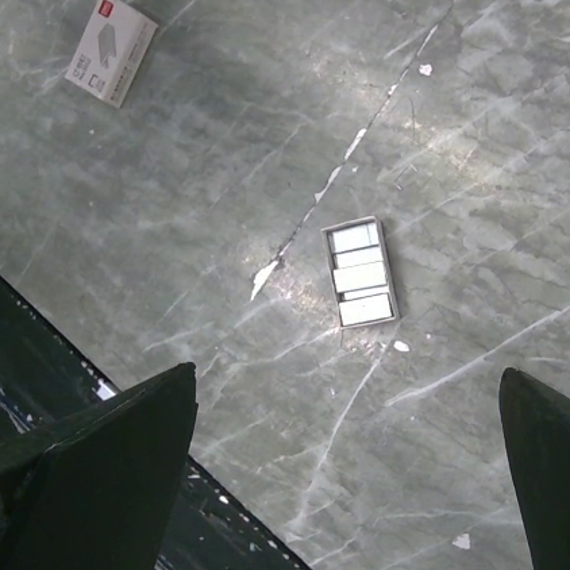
Please say if the small labelled cardboard box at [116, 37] is on the left or right of the tool. Reply in plain English.

From what I can see, left.

I need the approach-axis distance from the fingertips to the small labelled cardboard box. Reply in plain English.

Looks like 25.0 cm.

